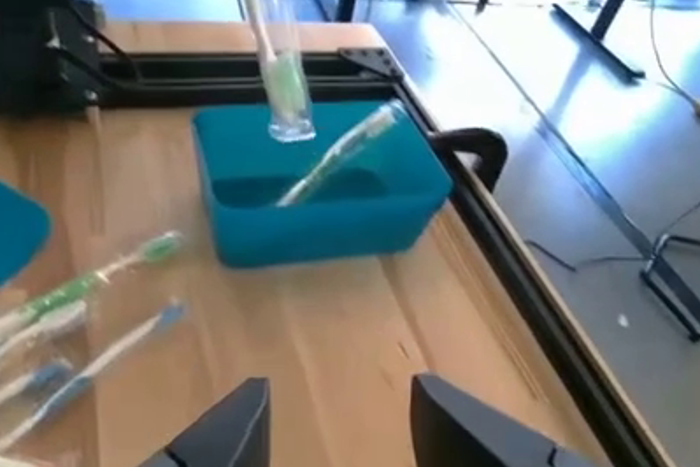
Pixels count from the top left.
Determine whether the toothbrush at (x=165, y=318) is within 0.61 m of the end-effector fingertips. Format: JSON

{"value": true}

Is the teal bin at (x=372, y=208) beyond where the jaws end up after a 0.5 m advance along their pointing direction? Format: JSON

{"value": false}

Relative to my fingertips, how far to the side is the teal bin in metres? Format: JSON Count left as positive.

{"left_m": -0.045}

